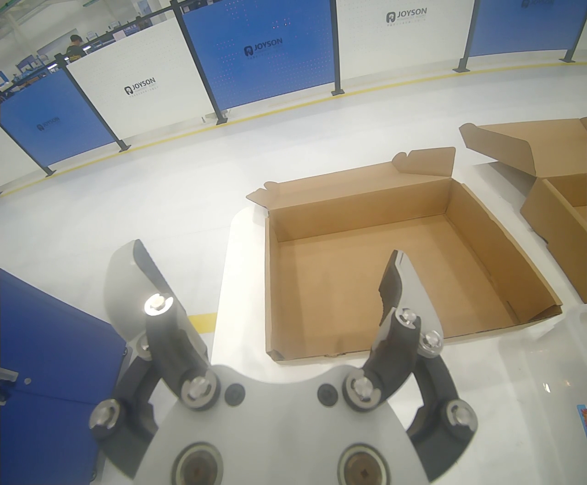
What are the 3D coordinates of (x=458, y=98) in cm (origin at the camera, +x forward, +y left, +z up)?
(208.2, -176.4, 146.3)

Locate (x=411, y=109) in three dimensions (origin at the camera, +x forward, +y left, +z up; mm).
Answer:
(2118, -1269, 1334)

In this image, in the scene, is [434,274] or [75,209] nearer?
[434,274]

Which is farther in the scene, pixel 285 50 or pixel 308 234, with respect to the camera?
pixel 285 50

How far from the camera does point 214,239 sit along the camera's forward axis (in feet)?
4.978

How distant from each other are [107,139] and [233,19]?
7.855 feet

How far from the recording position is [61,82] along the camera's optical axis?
2.388m

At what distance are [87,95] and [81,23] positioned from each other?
78.0 centimetres

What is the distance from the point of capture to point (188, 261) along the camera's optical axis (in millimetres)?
1438

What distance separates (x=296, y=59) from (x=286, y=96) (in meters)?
0.435

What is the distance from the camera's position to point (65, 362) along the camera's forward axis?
0.768m

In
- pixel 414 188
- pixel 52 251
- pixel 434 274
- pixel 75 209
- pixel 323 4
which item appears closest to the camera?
pixel 434 274

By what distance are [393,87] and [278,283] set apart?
318.5 cm

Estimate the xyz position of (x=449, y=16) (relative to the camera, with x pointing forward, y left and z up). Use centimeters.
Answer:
(206.1, -176.6, 241.4)

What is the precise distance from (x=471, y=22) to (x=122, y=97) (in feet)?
13.750

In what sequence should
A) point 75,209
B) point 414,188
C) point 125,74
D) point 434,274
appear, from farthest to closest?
1. point 125,74
2. point 75,209
3. point 414,188
4. point 434,274

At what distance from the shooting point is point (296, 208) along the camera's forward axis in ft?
1.245

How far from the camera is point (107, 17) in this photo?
83.82 inches

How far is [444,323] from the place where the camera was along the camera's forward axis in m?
0.273

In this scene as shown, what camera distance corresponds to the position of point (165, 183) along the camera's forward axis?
2.165 m

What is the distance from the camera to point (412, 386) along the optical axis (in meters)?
0.244

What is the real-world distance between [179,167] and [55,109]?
84.83 inches

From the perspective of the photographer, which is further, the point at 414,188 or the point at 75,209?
the point at 75,209
